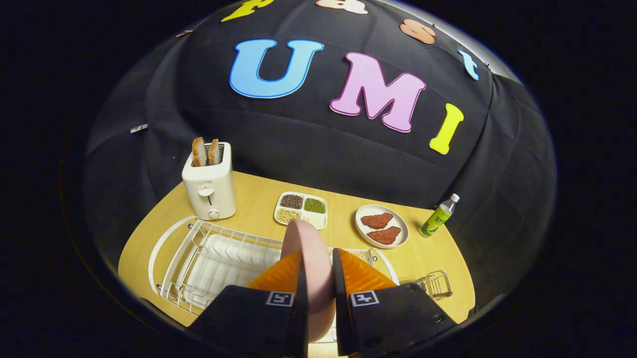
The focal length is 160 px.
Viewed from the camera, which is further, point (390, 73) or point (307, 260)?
point (390, 73)

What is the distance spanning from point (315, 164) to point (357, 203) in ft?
0.765

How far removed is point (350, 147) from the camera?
60.1 centimetres

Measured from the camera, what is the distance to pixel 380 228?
1.612 feet

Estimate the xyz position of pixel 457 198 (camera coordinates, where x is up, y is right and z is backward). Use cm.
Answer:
(-4.7, 44.5, -40.3)

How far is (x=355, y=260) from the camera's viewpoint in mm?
117

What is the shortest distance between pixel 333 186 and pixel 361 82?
0.498 metres

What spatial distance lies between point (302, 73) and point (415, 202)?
90.5 centimetres

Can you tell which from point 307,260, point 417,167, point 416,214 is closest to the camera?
point 307,260

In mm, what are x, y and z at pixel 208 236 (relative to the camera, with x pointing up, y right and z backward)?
(-147, -286, -315)

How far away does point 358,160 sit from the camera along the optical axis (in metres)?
0.636

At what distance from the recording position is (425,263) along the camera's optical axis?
391mm

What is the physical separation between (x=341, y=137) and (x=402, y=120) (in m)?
0.267

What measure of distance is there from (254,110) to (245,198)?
0.352 meters

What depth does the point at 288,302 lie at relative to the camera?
5.9cm

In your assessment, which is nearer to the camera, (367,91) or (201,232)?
(201,232)

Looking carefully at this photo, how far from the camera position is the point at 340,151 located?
23.85 inches

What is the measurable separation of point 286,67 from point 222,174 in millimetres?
444

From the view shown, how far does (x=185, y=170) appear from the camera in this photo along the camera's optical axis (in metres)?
0.274

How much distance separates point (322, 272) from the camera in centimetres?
10.0

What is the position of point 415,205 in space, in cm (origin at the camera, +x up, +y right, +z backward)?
(-13.5, 54.9, -85.2)

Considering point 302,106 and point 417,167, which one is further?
point 417,167

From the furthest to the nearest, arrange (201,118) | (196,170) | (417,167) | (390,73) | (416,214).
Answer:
(417,167) → (416,214) → (201,118) → (390,73) → (196,170)
